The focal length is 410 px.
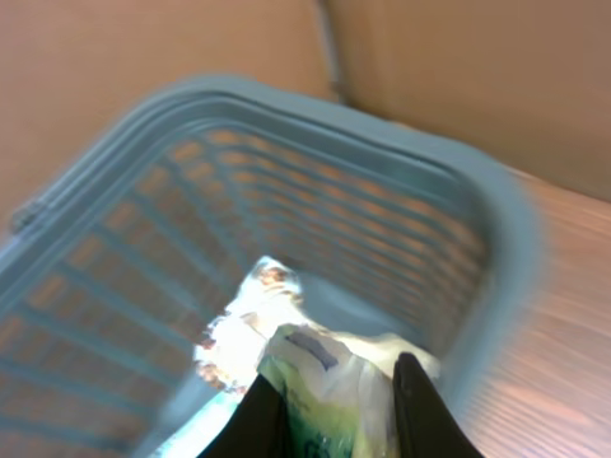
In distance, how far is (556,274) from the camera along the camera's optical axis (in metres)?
0.452

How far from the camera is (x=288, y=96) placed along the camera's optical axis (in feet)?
0.942

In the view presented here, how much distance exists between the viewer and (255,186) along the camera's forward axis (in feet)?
1.284

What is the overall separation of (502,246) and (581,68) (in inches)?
13.32

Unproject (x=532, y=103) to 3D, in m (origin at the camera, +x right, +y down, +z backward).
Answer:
(0.274, -0.151, -0.475)

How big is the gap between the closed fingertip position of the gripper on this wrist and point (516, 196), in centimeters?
15.5

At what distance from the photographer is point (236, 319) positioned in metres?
0.447

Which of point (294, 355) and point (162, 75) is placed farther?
point (162, 75)

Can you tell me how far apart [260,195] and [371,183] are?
0.149 metres

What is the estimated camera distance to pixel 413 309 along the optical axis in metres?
0.384

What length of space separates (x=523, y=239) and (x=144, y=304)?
318mm

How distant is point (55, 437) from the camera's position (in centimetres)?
36.1

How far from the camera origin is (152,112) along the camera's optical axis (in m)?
0.310

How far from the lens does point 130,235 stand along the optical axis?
0.343 metres

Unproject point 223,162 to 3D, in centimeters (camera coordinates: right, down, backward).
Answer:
(-7.0, -5.8, -36.6)

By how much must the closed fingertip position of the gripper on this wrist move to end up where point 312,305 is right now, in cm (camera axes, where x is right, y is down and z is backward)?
(0.1, 5.0, -35.9)

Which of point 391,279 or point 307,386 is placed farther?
point 391,279

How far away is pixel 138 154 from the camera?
313mm

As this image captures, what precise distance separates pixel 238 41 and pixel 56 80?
219mm

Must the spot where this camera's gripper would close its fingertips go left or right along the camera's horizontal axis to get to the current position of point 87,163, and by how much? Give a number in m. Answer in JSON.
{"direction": "left", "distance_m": 0.159}

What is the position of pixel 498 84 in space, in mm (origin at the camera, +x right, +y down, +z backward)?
(237, -177, -488)

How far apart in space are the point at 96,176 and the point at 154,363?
0.206 meters

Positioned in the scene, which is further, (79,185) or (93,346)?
(93,346)

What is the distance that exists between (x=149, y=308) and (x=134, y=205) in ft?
0.346

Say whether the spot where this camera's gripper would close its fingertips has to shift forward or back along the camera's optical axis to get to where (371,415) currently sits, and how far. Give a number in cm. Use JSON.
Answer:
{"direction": "back", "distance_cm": 2.6}

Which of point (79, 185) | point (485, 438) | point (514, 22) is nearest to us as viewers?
point (79, 185)

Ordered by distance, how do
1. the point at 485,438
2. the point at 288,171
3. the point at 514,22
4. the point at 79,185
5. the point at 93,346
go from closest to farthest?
the point at 79,185 < the point at 288,171 < the point at 93,346 < the point at 485,438 < the point at 514,22
